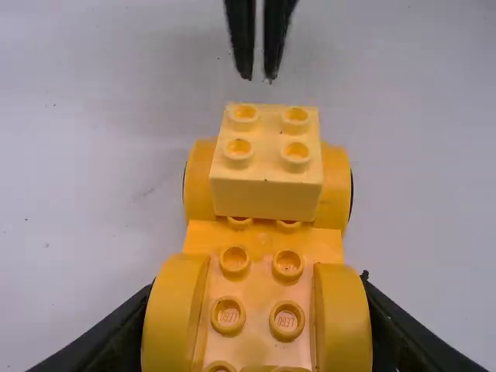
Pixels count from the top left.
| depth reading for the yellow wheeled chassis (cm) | 7.3 |
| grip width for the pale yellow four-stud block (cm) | 3.2 |
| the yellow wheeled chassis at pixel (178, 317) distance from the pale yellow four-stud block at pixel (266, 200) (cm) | 3.9 |
